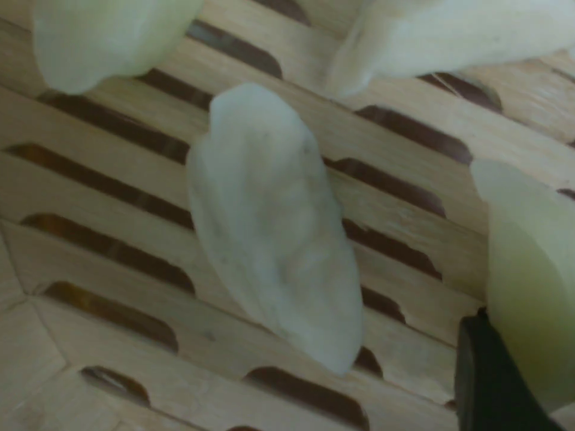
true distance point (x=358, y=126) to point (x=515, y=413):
77mm
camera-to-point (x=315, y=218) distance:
135mm
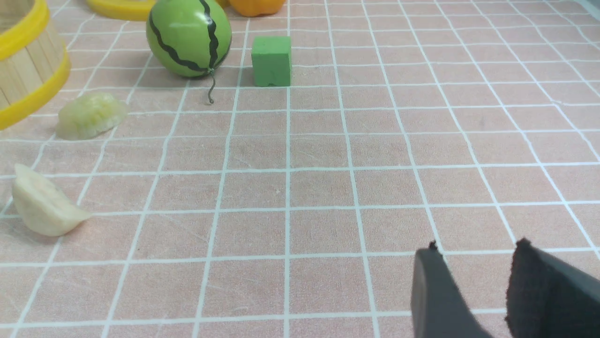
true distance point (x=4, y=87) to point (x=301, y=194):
267mm
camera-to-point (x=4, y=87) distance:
356mm
